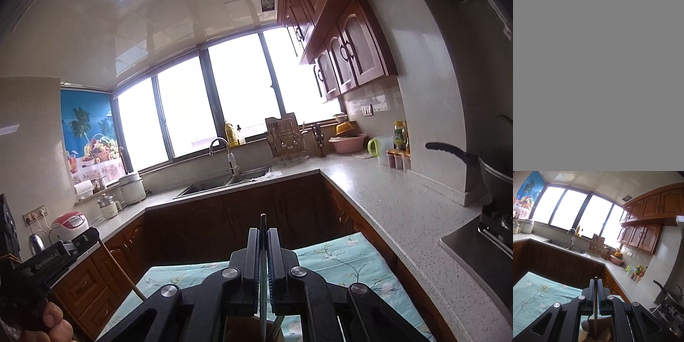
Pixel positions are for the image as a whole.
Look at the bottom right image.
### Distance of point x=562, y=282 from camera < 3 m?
yes

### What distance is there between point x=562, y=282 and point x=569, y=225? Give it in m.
1.4 m

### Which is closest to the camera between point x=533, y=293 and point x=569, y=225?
point x=533, y=293

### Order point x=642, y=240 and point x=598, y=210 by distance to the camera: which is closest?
point x=642, y=240

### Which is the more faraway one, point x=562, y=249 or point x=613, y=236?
point x=613, y=236

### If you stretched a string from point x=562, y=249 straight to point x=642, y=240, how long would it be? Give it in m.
1.3 m

